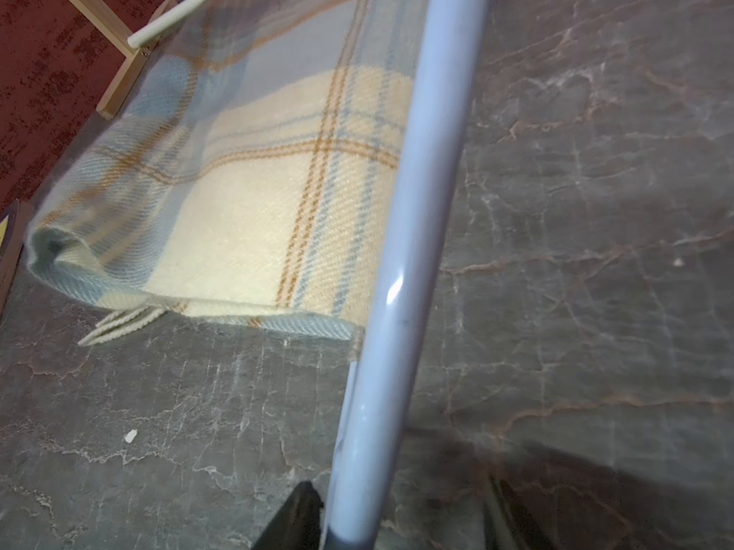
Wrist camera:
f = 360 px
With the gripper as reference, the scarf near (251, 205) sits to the left.
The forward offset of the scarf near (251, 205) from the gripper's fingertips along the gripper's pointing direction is 0.110 meters.
